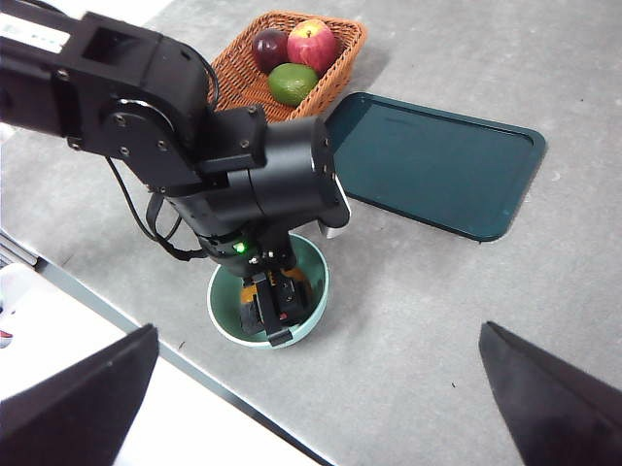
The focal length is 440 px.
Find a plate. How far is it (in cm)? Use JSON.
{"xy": [432, 165], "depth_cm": 52.0}
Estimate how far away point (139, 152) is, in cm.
24.1
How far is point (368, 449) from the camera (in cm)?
37.0
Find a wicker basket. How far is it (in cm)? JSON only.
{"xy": [244, 79], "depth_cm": 66.4}
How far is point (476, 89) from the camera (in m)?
0.578
